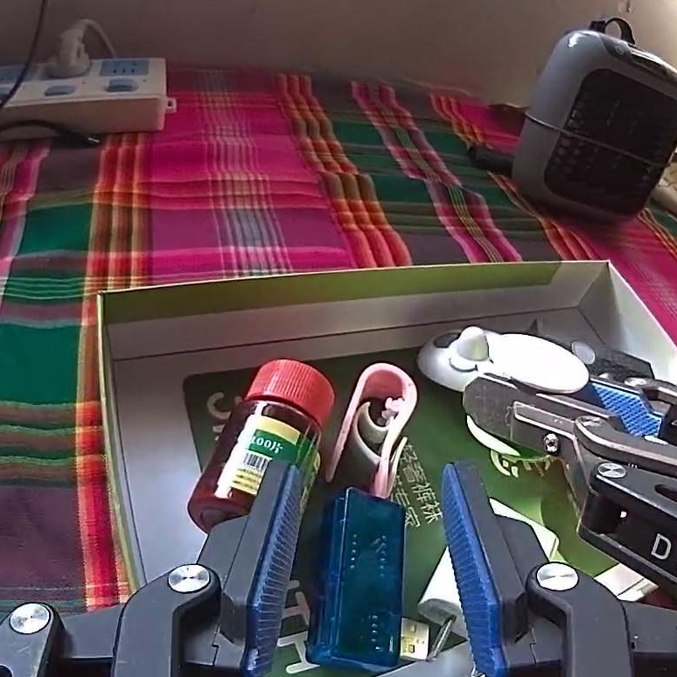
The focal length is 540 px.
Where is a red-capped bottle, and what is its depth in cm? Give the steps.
Position in the image: (278, 422)
Endpoints: (222, 431), (315, 476)
Size in the image = √((315 - 222)² + (476 - 431)²) = 103 px
Physical size ≈ 2.9 cm
Depth = focal length × physical size / size in the image = 540 × 2.9 / 103 = 15.2 cm
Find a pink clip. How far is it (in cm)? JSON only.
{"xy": [385, 382], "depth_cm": 18.8}
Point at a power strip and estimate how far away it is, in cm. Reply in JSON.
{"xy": [122, 94], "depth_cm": 28.2}
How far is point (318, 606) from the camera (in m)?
0.133
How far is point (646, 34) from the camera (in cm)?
45.7
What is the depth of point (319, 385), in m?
0.167
